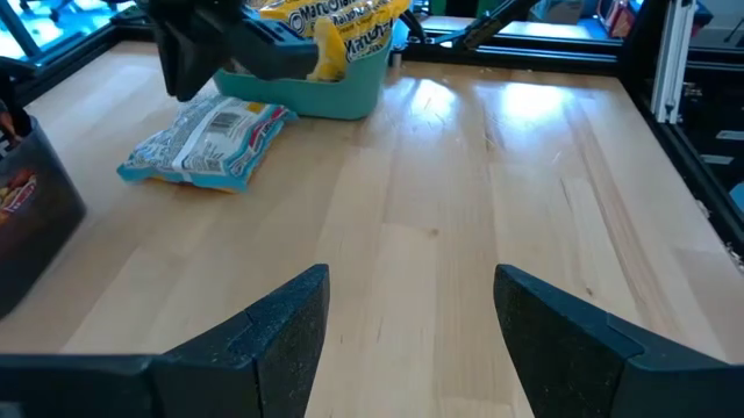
Report the horizontal and vertical correction that brings the gripper in line with the glossy yellow Maruchan packet located at (355, 29).
A) 31mm right and 98mm down
B) 31mm left and 98mm down
C) 31mm right and 98mm up
D) 31mm left and 98mm up
D
I'd like the distance from the camera to the glossy yellow Maruchan packet located at (355, 29).
A) 359mm
B) 643mm
A
